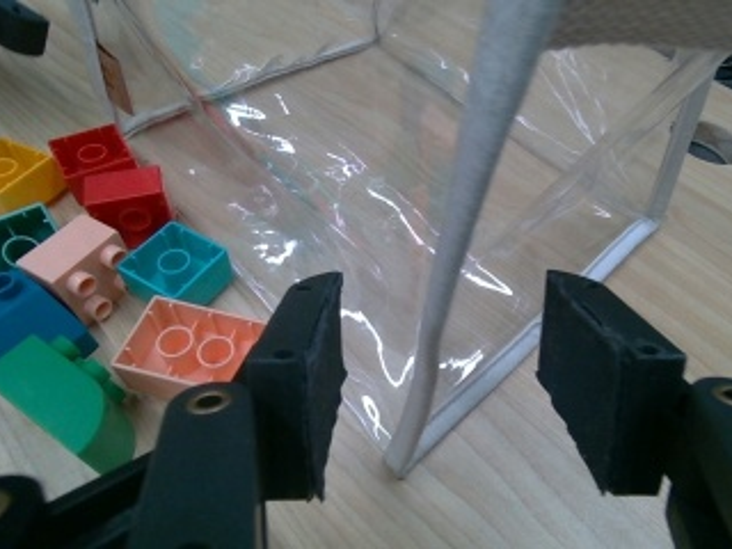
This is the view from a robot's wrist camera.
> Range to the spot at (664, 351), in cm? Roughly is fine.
From the viewpoint of this photo, the spot at (664, 351) is 7cm away.
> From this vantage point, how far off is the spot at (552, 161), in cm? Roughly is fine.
In this image, the depth of the spot at (552, 161) is roughly 30cm.
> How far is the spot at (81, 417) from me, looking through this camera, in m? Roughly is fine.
Seen from the camera, the spot at (81, 417) lies at a depth of 0.16m.
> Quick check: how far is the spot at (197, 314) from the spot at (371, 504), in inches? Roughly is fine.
The estimated distance from the spot at (371, 504) to the spot at (197, 314) is 4in.
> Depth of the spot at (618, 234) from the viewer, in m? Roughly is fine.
In camera coordinates, the spot at (618, 234) has a depth of 0.26m.
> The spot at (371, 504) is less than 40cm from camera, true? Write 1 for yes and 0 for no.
1
